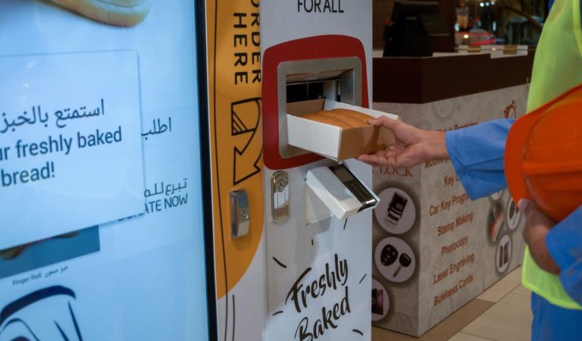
Measured along its longest side, the metal keyhole lock at pixel (280, 196) is about 0.11m.
The breadth of the metal keyhole lock at pixel (280, 196) is about 0.04m.
In reality, the dispensing slot at pixel (315, 88) is 0.21m wide.
Between the storefront display and the metal keyhole lock at pixel (280, 196), the greater distance from the camera belongs to the storefront display.
The estimated distance from the freshly baked bread at pixel (340, 117) to the storefront display at pixel (440, 222) is 1.39m.
The metal keyhole lock at pixel (280, 196) and the dispensing slot at pixel (315, 88) sit about 0.30m from each other.
